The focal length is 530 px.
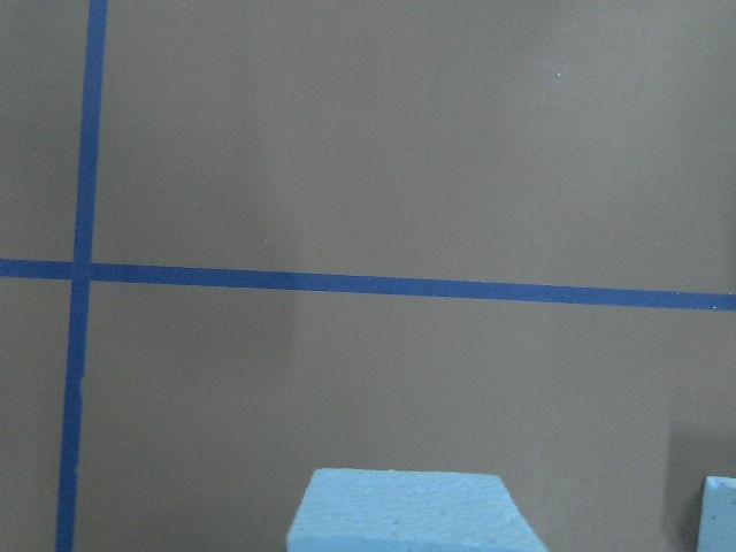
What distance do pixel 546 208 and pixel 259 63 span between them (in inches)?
7.43

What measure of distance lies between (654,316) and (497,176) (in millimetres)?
130

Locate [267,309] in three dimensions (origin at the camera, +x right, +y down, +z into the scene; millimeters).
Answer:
(-58, 18, 308)

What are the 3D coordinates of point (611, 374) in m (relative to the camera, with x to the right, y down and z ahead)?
(0.148, 0.059, 0.325)

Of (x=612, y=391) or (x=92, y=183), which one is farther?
(x=612, y=391)

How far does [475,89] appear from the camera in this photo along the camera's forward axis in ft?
1.037

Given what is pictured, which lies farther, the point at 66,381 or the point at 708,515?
the point at 708,515

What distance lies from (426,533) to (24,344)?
0.277 m

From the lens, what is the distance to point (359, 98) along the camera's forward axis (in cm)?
31.1

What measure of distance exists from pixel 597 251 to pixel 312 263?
0.172 metres

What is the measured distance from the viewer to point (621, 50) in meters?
0.323

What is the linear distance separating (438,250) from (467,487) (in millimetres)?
193

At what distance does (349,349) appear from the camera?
312 mm

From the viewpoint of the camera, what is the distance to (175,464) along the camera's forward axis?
0.305m

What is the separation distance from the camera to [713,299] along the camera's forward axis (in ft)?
1.080

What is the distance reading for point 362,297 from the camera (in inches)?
12.30

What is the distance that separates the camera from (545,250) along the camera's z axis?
32.1 centimetres

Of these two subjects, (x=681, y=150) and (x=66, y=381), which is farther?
(x=681, y=150)

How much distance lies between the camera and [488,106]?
1.040 feet

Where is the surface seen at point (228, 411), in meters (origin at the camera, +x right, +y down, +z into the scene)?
(-0.080, 0.076, 0.307)

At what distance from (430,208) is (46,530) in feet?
0.937
